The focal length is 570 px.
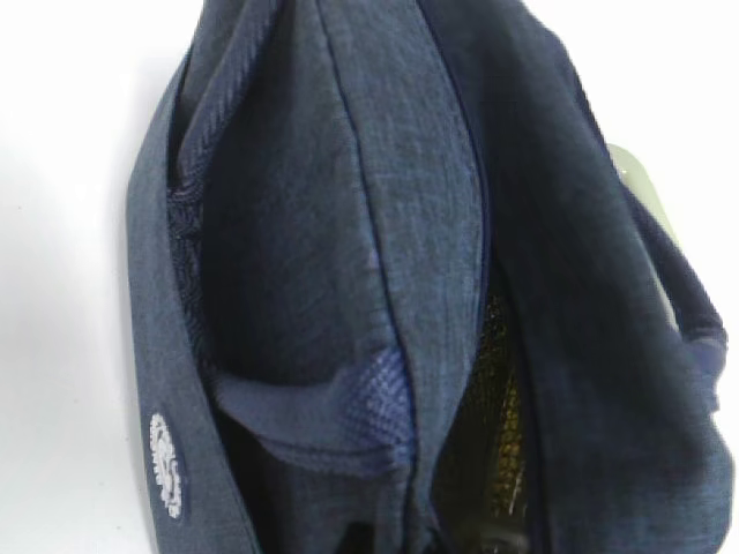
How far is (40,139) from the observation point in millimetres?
319

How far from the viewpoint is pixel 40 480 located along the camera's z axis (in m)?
0.27

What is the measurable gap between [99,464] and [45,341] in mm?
68

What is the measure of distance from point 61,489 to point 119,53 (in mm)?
246

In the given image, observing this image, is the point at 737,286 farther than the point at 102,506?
Yes

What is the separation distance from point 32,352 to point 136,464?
7.7 cm

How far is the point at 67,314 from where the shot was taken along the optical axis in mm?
297

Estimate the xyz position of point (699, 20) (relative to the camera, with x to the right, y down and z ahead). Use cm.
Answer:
(29.3, -21.2, 50.9)

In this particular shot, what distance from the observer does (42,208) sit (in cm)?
30.8

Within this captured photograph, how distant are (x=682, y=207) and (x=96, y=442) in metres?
0.43

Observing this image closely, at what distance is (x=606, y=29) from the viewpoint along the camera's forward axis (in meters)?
0.47

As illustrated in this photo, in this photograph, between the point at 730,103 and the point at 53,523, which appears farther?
the point at 730,103

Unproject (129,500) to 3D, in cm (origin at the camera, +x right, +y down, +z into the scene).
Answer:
(-11.8, 11.9, 28.1)

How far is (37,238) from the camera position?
0.30 meters

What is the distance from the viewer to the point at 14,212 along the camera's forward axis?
0.30m

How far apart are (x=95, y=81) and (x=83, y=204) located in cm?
7.9

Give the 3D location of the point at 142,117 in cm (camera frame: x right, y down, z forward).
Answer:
(-13.4, -8.4, 33.9)

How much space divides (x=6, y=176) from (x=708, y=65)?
0.54 meters

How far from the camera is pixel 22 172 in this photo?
12.24 inches

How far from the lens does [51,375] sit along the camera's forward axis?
28.7 centimetres

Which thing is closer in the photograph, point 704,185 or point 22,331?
point 22,331
